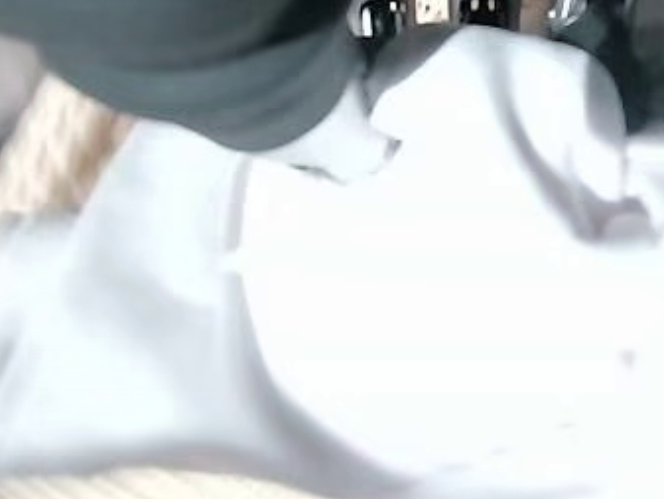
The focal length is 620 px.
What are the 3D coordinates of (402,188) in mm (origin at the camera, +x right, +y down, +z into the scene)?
(12, -10, 101)

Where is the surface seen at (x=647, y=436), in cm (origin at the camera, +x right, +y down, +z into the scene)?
(6.2, 3.7, 12.0)

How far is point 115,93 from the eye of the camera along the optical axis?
67 mm

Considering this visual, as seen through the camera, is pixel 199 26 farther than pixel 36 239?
No

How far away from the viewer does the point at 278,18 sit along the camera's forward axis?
61mm

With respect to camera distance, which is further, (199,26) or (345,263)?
(345,263)

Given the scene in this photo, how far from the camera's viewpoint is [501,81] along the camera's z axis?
0.091 m

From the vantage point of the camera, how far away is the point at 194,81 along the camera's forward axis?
0.065m

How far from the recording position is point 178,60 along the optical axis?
0.200ft

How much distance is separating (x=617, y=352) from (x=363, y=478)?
2.35 inches

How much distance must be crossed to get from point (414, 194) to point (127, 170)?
0.067 meters

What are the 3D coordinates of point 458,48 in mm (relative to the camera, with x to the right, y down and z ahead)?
(19, -31, 91)

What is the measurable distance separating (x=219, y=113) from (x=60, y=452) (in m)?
0.106

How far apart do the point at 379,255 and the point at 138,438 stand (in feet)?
0.225

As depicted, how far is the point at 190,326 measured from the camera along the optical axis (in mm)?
131

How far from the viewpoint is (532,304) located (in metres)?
0.104

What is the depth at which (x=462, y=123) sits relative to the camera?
92 mm

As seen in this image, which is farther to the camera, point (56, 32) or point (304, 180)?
point (304, 180)

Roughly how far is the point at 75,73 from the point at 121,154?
7.6 cm

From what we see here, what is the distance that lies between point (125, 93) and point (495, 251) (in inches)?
2.39

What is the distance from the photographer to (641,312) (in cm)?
10.6
